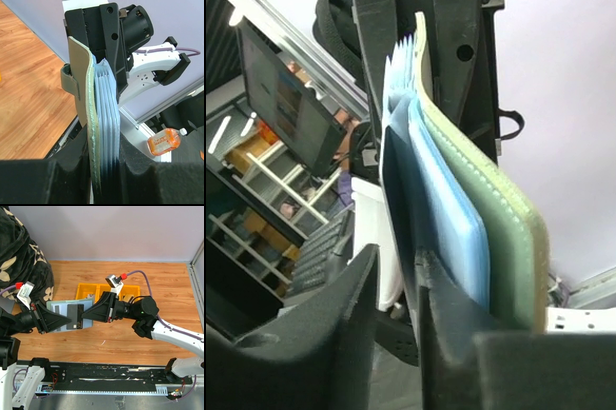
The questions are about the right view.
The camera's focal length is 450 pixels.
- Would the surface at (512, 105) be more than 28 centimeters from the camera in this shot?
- Yep
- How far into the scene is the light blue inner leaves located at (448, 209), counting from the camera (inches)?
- It's about 4.7 inches away.
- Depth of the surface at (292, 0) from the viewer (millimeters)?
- Depth: 693 millimeters.
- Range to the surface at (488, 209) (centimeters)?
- The surface at (488, 209) sits about 11.4 centimeters away.
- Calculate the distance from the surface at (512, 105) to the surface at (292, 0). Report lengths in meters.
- That's roughly 0.374 meters.
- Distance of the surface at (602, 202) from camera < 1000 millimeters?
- Yep
